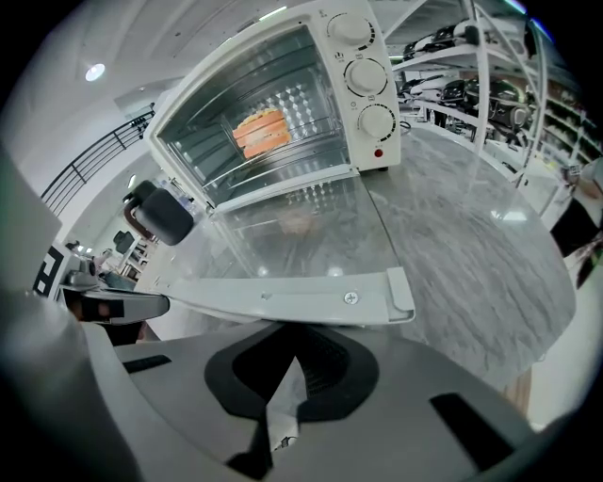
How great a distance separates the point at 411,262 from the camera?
4.52 inches

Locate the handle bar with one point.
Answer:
(302,302)

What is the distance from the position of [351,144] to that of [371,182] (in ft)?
0.228

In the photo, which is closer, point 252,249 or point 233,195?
point 252,249

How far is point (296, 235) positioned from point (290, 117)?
367mm

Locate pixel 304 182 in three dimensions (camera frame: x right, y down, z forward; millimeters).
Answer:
(15, -106, 233)

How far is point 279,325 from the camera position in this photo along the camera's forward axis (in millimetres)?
77

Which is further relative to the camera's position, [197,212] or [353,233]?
[197,212]

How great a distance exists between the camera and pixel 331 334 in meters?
0.064

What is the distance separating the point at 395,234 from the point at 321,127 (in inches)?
14.50

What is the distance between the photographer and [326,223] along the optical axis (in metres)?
0.188

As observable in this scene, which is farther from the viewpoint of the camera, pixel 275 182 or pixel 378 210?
pixel 275 182

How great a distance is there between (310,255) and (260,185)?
23.5 centimetres

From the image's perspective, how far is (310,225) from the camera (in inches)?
7.75

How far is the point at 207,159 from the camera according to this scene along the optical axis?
29.1 cm

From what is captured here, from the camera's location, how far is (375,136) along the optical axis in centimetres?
15.0

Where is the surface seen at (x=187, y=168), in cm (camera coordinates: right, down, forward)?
(-23.9, -16.2, 24.0)

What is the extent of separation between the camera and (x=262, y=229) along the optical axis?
23.6cm
